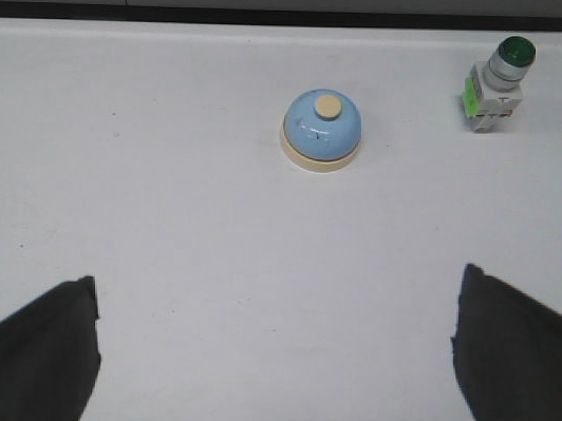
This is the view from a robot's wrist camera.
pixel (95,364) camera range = 4 inches
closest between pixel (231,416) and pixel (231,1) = Pixel (231,416)
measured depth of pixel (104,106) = 16 inches
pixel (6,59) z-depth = 16 inches
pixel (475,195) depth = 16 inches
